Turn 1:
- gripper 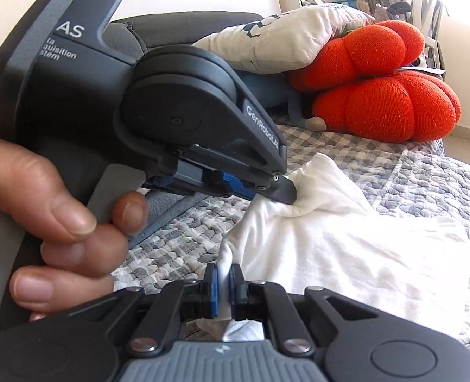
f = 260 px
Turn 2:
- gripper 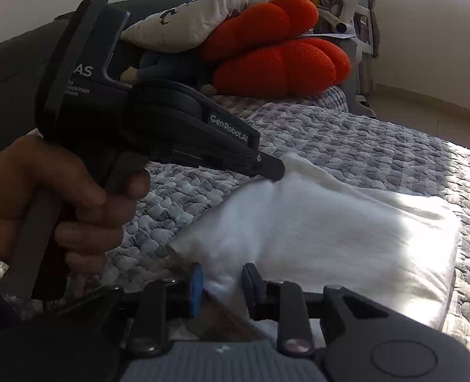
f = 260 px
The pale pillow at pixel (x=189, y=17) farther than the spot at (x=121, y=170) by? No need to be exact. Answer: The pale pillow at pixel (x=189, y=17) is 399 millimeters farther back.
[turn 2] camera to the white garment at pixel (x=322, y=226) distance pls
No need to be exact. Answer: Depth: 182 millimeters.
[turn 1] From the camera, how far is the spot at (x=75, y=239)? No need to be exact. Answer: Its depth is about 70 millimeters.
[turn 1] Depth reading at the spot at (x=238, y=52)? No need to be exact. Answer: About 553 millimeters from the camera.
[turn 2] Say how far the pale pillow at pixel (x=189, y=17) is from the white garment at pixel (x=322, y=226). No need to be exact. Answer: About 617 millimeters.
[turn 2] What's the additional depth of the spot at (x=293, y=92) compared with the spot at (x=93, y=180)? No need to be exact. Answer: The spot at (x=293, y=92) is farther by 424 millimeters.
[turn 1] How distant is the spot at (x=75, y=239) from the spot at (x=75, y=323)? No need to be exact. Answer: Approximately 27 millimeters.
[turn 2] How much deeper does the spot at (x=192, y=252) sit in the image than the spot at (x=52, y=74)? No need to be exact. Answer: Around 67 millimeters deeper.
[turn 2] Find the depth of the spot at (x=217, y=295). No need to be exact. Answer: 153 millimeters.
